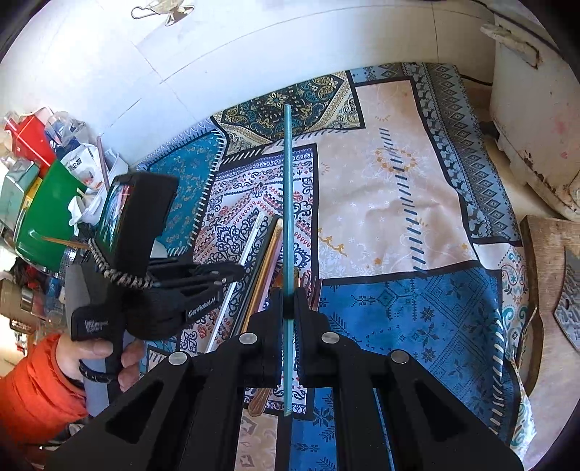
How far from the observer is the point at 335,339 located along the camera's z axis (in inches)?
3.01

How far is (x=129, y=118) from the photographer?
34.5 cm

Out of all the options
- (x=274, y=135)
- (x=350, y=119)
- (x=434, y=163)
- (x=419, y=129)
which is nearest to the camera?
(x=434, y=163)

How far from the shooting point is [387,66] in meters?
0.23

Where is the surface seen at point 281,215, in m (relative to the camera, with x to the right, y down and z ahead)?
(-0.002, -0.030, 0.270)

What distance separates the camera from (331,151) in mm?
282

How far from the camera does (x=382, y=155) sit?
24.6cm

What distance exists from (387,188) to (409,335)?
6.22 inches

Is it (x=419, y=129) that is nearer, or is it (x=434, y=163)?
(x=434, y=163)

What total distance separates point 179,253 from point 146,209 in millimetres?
225

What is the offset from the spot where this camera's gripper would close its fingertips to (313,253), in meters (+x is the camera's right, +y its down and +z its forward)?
(0.030, -0.022, 0.099)

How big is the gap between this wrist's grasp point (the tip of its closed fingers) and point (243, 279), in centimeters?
12.8

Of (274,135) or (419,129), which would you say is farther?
(274,135)

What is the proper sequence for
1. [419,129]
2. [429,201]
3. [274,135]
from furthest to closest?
1. [274,135]
2. [419,129]
3. [429,201]

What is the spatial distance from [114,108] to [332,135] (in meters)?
0.45

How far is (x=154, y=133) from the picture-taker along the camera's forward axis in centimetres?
39.1

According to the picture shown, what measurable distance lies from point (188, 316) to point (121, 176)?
11.1 centimetres

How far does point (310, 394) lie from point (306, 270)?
124mm

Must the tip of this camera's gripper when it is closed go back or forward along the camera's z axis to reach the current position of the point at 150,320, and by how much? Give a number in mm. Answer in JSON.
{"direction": "back", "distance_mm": 25}

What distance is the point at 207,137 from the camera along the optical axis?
1.282 feet

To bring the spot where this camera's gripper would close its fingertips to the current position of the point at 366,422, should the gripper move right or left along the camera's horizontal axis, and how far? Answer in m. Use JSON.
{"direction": "right", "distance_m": 0.020}

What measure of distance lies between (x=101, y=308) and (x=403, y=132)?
0.37 m

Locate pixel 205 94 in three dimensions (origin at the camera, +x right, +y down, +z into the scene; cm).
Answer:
(-13.6, -25.4, 31.6)

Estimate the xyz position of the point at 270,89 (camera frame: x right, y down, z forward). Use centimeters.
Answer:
(-2.1, -24.6, 30.7)

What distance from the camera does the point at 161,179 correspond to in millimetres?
106

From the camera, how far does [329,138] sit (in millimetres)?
288

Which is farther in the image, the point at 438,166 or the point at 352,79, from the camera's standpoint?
the point at 352,79
